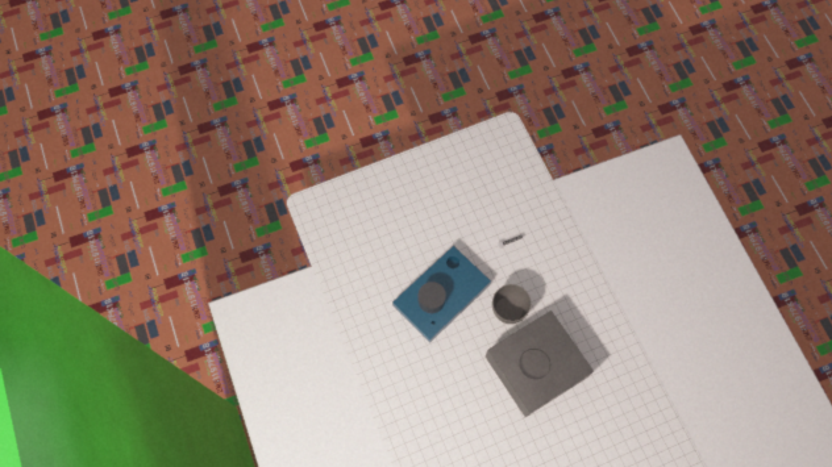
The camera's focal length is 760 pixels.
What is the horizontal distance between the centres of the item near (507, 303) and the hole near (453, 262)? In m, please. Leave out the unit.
0.100
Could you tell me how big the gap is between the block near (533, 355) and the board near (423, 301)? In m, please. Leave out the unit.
0.066
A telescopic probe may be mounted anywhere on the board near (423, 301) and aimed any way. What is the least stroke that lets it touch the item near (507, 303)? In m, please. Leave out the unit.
0.020
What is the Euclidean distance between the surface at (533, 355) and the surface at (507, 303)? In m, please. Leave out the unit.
0.091
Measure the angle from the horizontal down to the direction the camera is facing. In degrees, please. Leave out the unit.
68
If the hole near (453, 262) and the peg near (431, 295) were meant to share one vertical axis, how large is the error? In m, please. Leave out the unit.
0.063
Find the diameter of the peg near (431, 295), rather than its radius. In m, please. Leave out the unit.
0.037
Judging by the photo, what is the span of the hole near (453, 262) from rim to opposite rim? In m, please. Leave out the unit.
0.018
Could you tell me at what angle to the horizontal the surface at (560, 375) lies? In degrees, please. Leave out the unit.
0
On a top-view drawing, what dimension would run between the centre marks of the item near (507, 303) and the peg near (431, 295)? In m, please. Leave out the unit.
0.107
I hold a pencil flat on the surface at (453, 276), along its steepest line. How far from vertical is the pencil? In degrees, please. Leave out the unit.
90
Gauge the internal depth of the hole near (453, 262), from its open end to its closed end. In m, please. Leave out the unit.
0.014
